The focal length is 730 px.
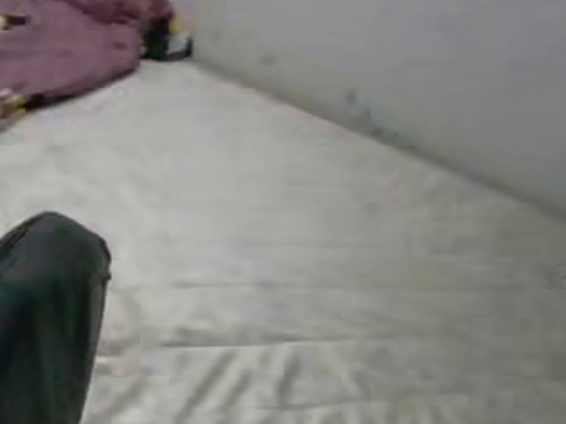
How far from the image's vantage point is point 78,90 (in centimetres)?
117.9

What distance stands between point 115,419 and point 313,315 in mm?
290

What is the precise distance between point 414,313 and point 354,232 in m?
0.185

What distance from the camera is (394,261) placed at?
1011 mm

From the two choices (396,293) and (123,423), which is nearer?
(123,423)

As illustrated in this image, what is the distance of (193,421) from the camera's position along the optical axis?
0.635 meters

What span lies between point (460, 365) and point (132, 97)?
0.707 metres

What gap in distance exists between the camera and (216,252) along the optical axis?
0.889 m

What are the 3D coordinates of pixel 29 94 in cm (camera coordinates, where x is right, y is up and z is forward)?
(-36.7, 17.1, 107.2)

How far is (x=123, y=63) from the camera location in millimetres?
1306

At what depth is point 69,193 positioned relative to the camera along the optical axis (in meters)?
0.911

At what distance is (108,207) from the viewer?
0.909 metres

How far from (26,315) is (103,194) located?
34.80 inches

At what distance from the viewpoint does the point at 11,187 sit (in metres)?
0.880

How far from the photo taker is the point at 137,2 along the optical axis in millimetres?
1376

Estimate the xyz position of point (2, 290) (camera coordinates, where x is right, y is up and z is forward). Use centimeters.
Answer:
(-2.7, -0.8, 7.2)

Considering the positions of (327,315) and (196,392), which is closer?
(196,392)

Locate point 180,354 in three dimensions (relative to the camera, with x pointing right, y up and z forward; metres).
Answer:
(-0.098, -0.137, 0.707)

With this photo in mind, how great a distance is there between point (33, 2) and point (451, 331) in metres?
0.978

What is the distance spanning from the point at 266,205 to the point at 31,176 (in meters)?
0.317

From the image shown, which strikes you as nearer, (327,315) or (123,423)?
(123,423)
